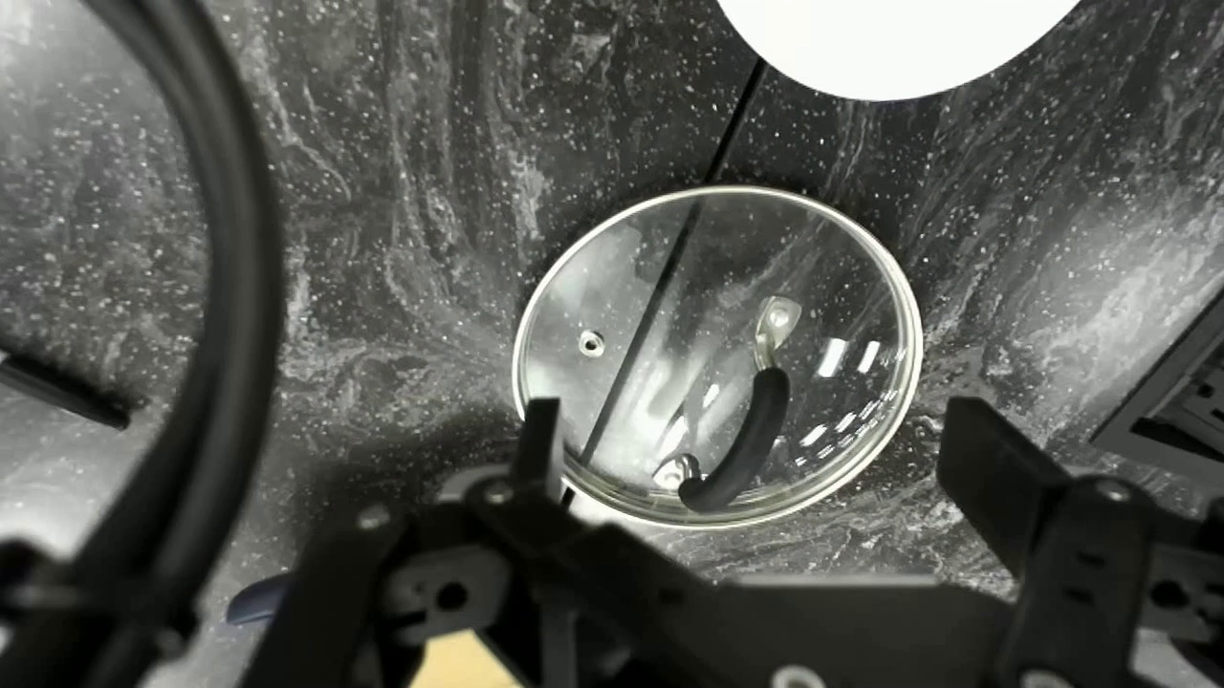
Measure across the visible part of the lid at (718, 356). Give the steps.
Actual size ~ 17.2 cm
Endpoints: (514, 356), (920, 356)
Size in the image = 920 - 514 = 406 px
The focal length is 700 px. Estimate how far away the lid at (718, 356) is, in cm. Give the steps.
Distance = focal length * actual size / size in the image = 700 * 17.2 / 406 = 29.7 cm
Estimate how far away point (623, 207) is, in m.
0.266
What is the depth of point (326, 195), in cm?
26.1
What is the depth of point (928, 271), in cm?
28.4
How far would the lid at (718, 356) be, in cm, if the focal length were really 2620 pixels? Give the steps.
Distance = focal length * actual size / size in the image = 2620 * 17.2 / 406 = 111.0 cm
